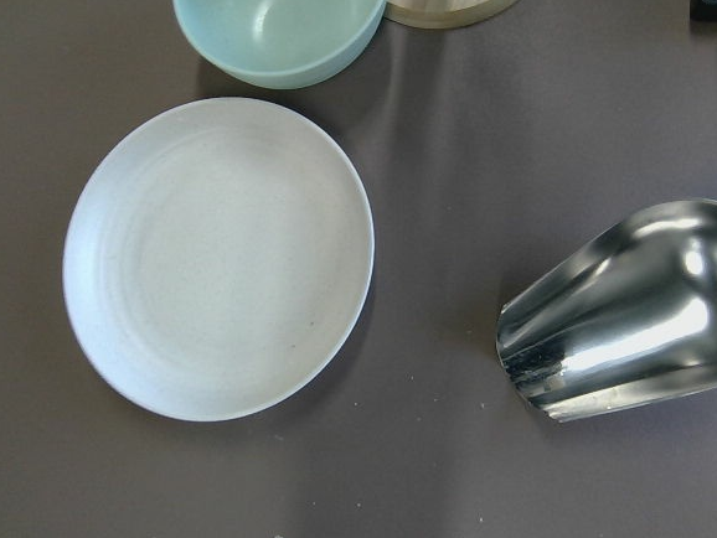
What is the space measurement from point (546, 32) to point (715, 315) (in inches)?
7.92

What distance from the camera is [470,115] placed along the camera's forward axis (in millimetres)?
367

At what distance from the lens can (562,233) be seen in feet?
1.131

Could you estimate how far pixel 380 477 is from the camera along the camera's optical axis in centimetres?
33.8

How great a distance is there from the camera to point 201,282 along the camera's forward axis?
0.378 meters

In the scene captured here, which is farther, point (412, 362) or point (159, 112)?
point (159, 112)

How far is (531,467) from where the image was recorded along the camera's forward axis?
0.325 m

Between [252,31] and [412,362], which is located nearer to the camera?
[412,362]

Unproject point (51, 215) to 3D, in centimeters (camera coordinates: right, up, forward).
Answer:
(-21.6, 3.8, 40.7)

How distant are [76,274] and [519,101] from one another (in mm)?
305

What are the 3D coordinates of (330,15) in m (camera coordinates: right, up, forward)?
(-0.019, 0.170, 0.385)

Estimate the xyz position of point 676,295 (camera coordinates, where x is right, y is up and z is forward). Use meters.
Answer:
(0.171, -0.014, 0.305)

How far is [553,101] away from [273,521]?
1.019ft

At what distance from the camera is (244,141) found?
1.269 ft

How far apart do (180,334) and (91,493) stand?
4.52 inches

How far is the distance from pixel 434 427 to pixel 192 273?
0.184 m

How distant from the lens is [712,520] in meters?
0.306

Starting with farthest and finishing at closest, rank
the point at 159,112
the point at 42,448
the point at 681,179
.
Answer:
the point at 159,112, the point at 42,448, the point at 681,179

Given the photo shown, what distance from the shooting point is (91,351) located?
35.8cm

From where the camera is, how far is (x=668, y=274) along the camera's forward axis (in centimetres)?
30.7

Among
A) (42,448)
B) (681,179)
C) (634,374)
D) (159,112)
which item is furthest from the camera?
(159,112)

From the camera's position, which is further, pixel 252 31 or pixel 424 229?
pixel 252 31

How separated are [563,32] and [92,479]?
41.5 centimetres
